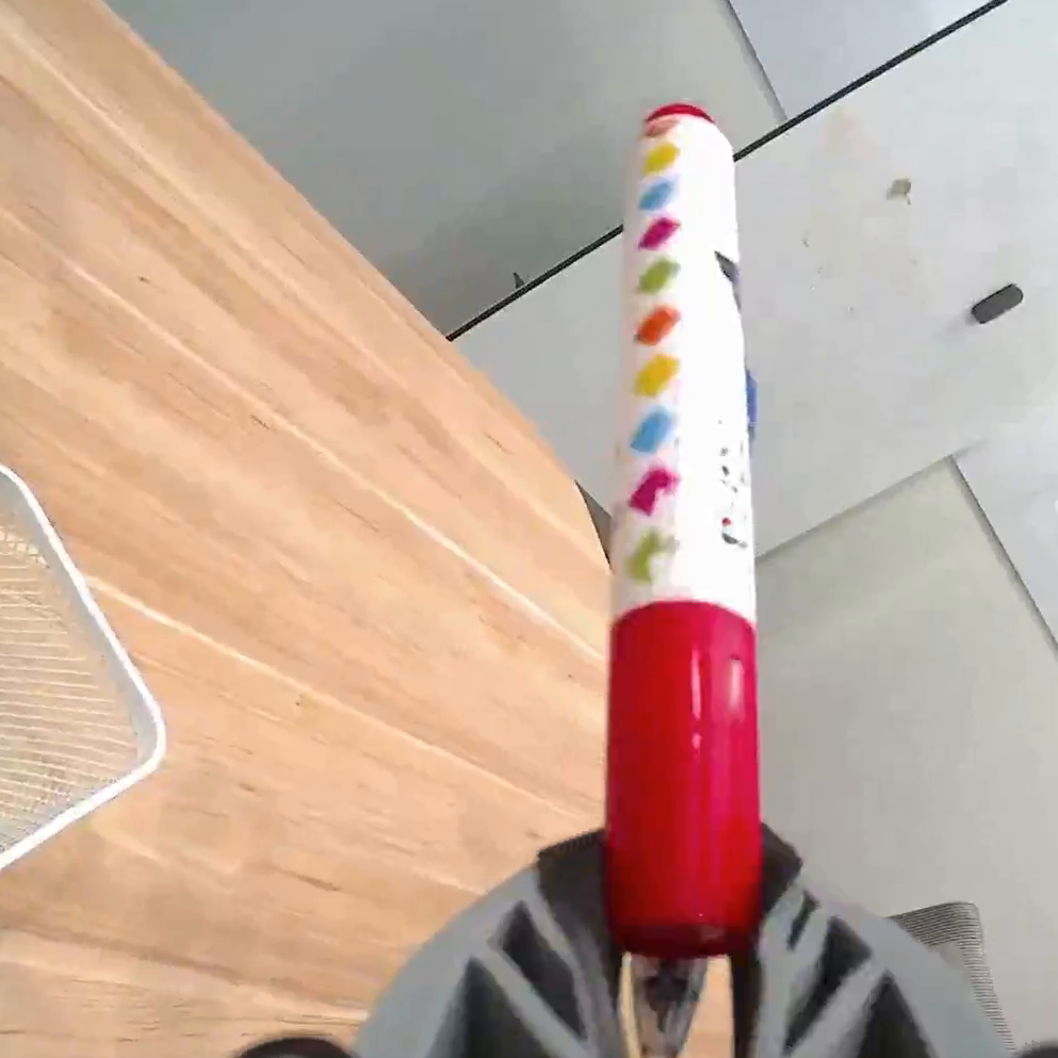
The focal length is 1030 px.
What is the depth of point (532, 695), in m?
0.784
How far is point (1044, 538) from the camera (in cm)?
282.0
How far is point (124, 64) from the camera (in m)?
0.667
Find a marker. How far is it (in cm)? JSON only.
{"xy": [685, 847], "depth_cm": 10.2}
